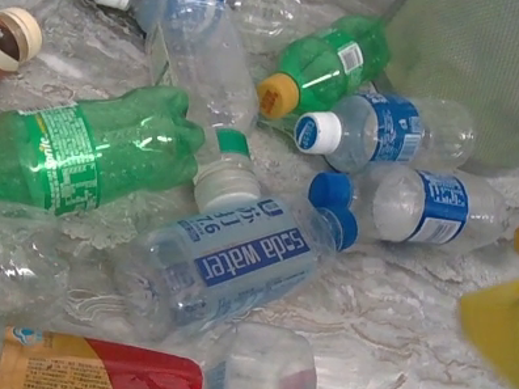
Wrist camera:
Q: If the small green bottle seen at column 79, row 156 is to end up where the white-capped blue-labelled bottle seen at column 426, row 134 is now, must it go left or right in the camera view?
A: right
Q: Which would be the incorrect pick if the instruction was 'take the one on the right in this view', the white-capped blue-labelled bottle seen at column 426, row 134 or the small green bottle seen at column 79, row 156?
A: the small green bottle
